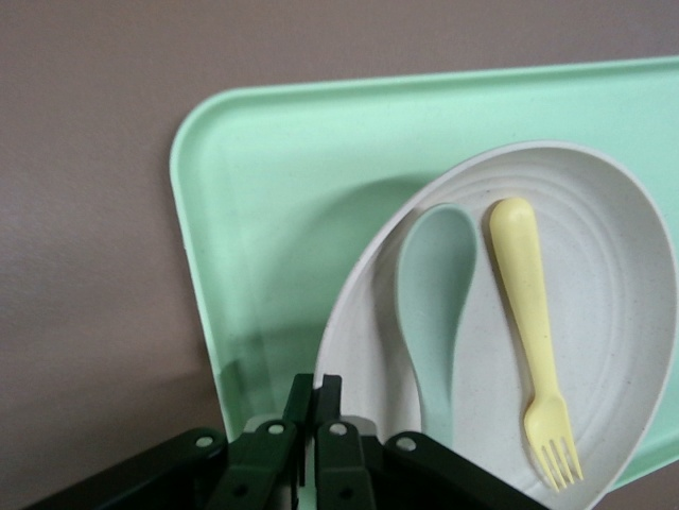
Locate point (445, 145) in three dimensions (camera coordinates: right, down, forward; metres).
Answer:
(0.053, -0.059, 0.211)

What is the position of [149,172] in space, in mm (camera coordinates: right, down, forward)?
(-81, -36, 171)

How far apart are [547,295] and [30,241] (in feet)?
0.776

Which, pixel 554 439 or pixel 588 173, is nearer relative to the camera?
pixel 588 173

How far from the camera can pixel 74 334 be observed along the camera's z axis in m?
0.168

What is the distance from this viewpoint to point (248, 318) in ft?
0.612

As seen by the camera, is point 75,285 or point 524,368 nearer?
point 75,285

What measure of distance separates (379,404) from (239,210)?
0.107 m

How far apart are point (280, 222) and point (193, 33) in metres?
0.086

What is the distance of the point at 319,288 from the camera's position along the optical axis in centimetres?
19.7

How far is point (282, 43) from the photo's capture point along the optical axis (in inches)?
7.14

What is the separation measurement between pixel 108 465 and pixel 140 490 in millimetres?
110

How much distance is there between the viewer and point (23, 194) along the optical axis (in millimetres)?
158

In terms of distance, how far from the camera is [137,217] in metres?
0.171

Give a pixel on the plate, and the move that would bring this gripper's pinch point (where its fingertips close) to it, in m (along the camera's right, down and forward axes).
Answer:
[615,319], offset (0.156, -0.030, 0.053)

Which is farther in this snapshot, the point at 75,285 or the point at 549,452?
the point at 549,452

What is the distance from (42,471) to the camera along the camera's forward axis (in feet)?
0.559

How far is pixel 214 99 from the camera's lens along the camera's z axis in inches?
6.62

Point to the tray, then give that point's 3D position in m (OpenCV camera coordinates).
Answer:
[286, 191], at (-0.025, -0.031, 0.187)
